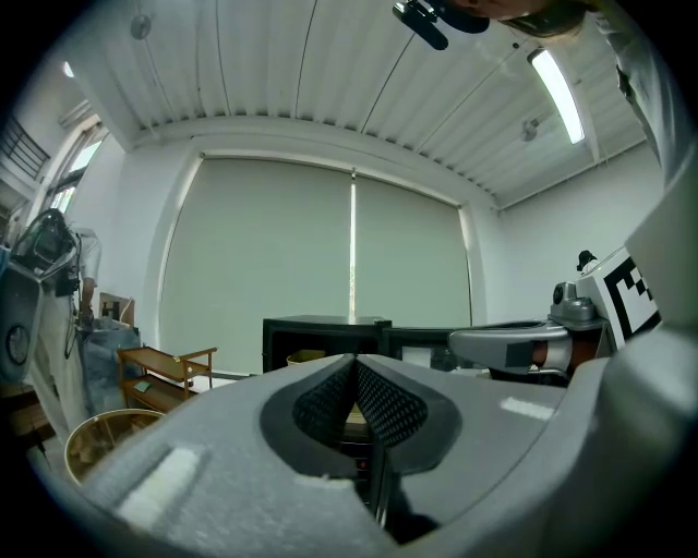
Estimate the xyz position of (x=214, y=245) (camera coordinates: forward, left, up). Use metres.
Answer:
(1.161, 1.161, 0.274)

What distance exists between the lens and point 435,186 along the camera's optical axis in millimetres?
1897

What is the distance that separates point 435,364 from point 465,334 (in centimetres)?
27.0

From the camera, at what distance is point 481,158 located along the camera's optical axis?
4.966 feet

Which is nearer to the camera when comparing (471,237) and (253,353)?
(253,353)

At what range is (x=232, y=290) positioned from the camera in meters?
1.174

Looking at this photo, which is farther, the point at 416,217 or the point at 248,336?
the point at 416,217

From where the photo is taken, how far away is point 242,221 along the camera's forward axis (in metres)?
1.262

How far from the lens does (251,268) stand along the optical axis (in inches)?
48.98

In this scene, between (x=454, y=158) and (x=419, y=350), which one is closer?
(x=419, y=350)

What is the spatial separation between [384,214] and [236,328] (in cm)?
180.5

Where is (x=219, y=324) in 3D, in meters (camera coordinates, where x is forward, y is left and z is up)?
(1.104, 1.056, -0.378)

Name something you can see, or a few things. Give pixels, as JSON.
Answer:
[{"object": "fridge", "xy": [326, 337]}]

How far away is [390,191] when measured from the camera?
71.27 inches

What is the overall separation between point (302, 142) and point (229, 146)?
2.503 feet

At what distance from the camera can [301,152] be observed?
4.637ft

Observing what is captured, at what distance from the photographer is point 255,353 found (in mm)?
1164

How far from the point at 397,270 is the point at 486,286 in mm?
1359
